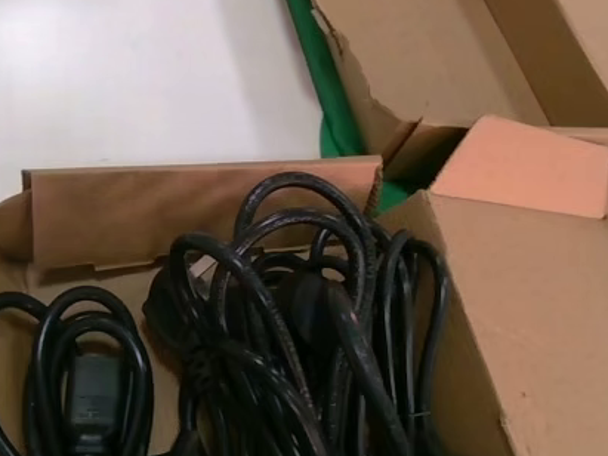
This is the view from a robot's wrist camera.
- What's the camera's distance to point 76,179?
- approximately 23.3 cm
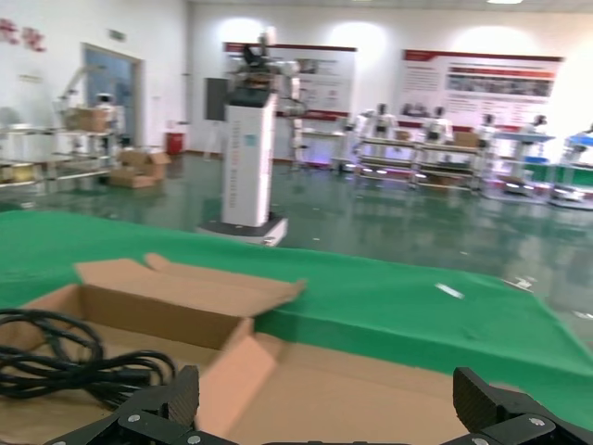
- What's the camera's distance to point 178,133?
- approximately 674.7 cm
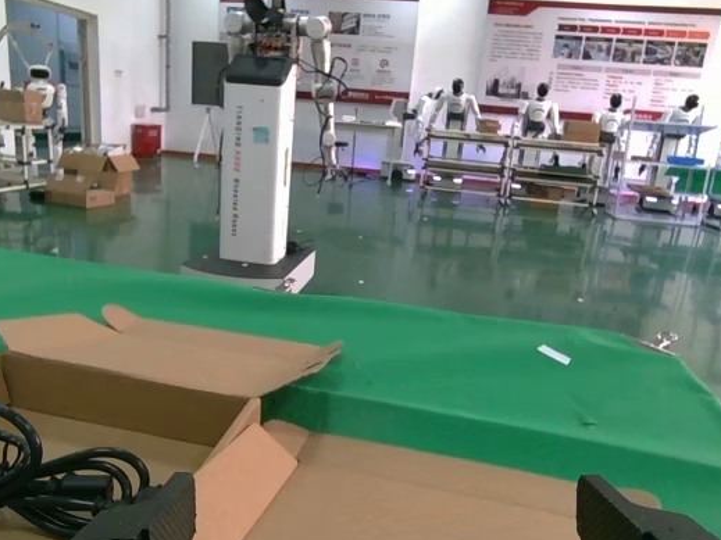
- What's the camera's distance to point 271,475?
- approximately 39.8 cm
